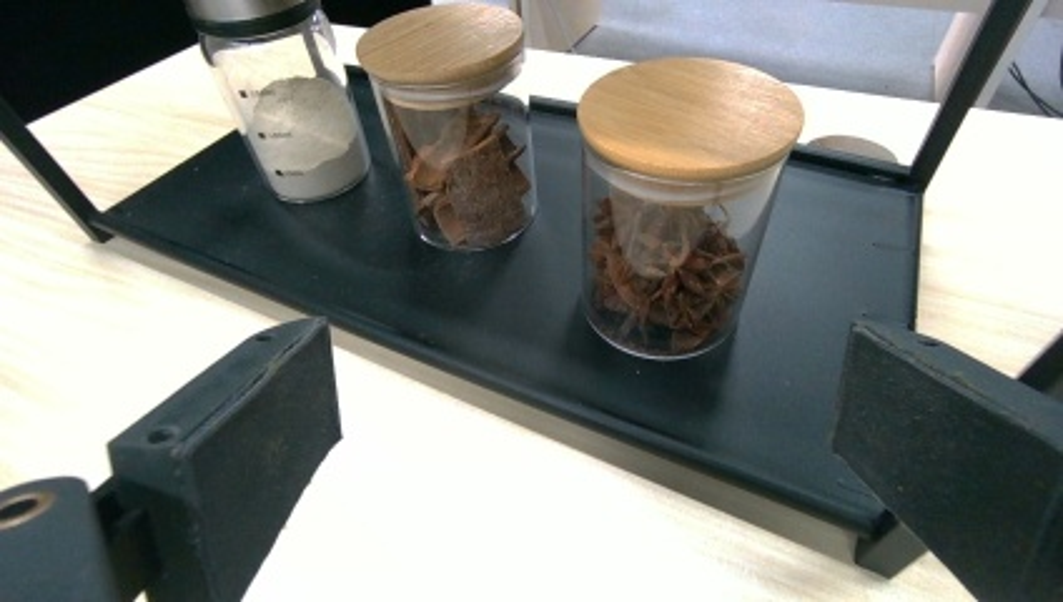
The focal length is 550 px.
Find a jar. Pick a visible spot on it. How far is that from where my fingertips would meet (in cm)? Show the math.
Where the fingertips would meet: at (573, 333), depth ≈ 11.2 cm
Jar: at (693, 121), depth ≈ 16.2 cm
Ahead = object depth - fingertip depth = 16.2 - 11.2 = 5.0 cm
Right of the fingertips ≈ 4.0 cm
Down from the fingertips ≈ -6.0 cm
Total distance = √(ahead² + right² + down²) = √(5.0² + 4.0² + (-6.0)²) = 8.8 cm
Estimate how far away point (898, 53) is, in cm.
180.0
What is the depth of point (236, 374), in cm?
7.2
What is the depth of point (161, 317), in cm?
25.5
